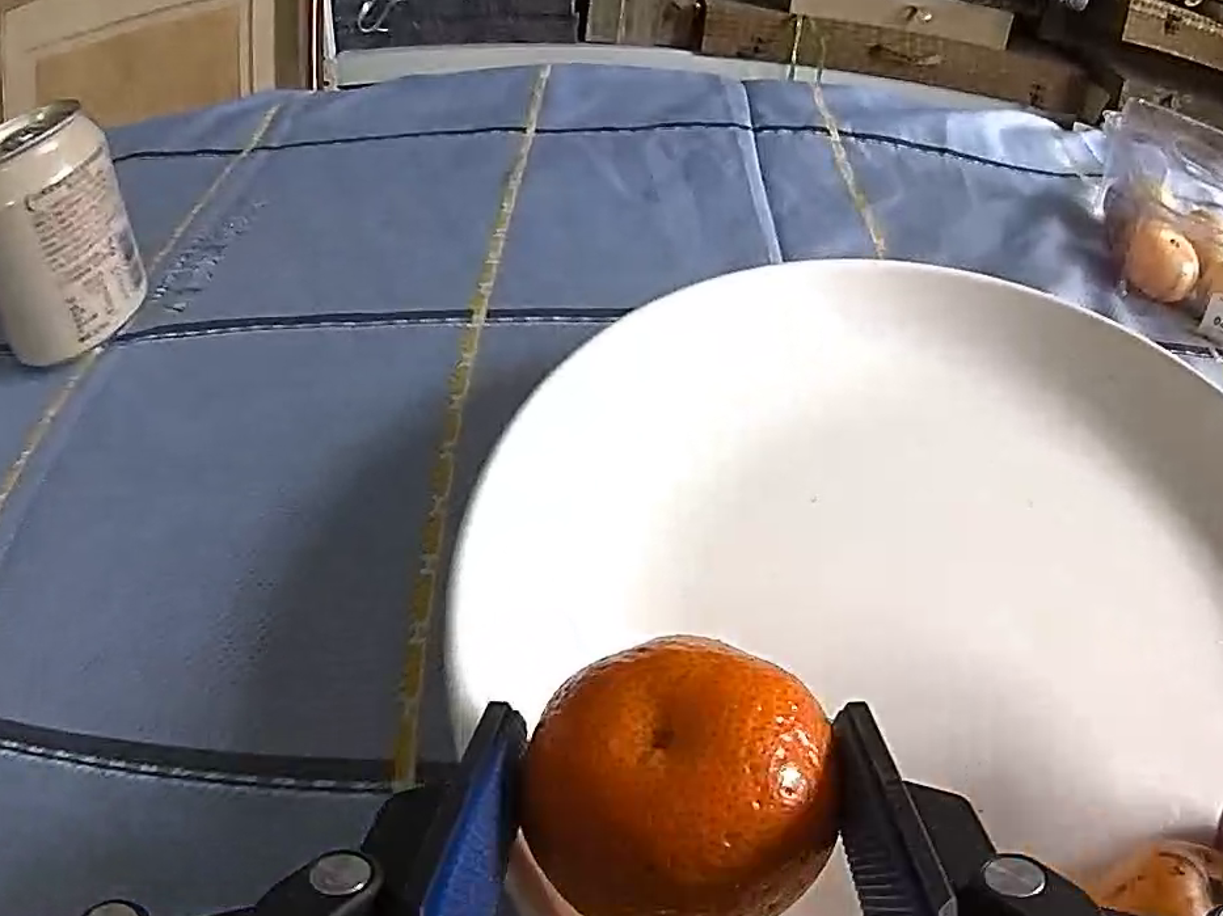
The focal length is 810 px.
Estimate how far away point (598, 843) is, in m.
0.099
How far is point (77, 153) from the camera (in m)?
0.199
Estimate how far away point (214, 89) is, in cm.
88.5
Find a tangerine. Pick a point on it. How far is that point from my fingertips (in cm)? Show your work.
Where the fingertips would meet: pixel (679, 727), depth ≈ 13.1 cm
Tangerine: pixel (678, 810), depth ≈ 9.8 cm
Forward = object depth − fingertip depth = 9.8 − 13.1 = -3.3 cm
Right of the fingertips ≈ 0.0 cm
Down from the fingertips ≈ 0.2 cm
Straight-line distance = √(forward² + right² + down²) = √((-3.3)² + 0.0² + 0.2²) = 3.3 cm
